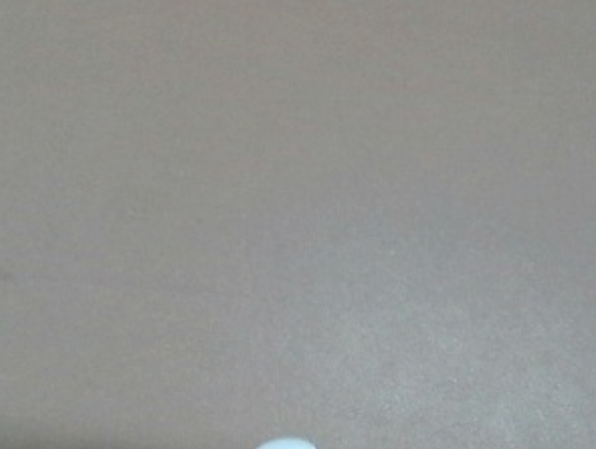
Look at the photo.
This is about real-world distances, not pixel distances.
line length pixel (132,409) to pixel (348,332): 0.084 m
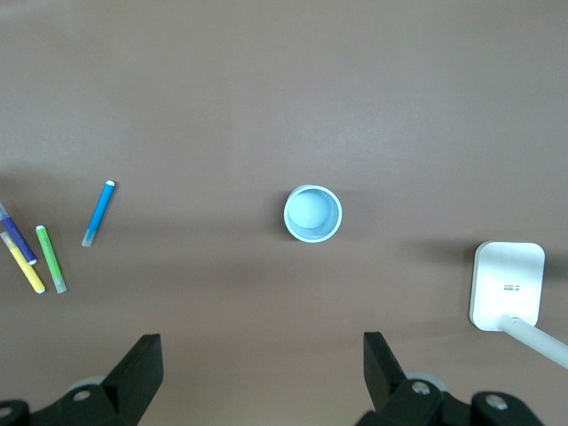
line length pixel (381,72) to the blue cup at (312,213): 0.275 m
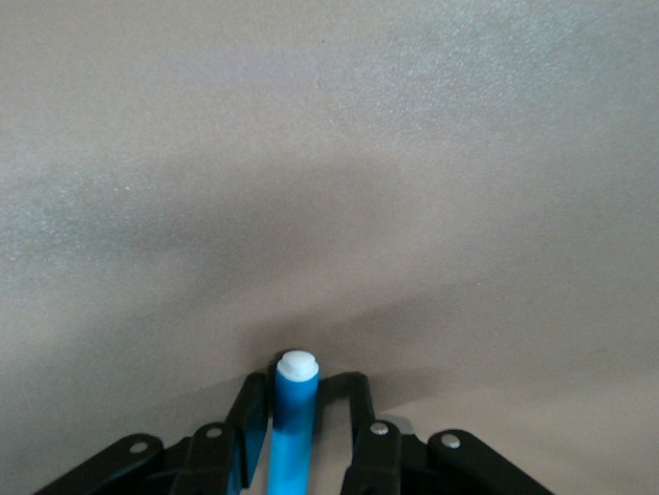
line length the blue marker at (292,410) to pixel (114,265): 0.080 m
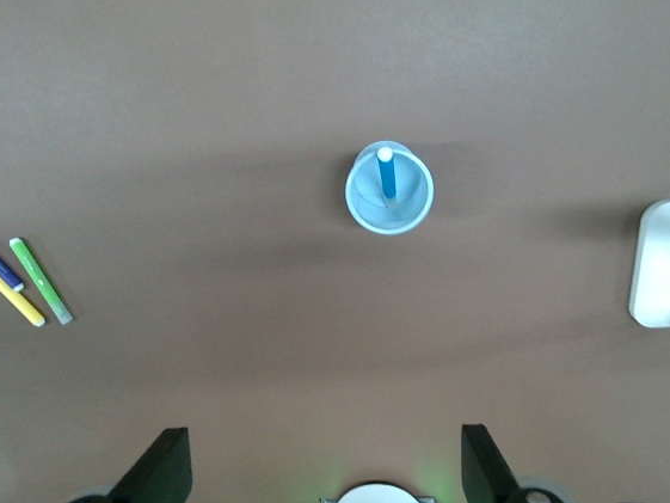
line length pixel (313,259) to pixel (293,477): 0.377 m
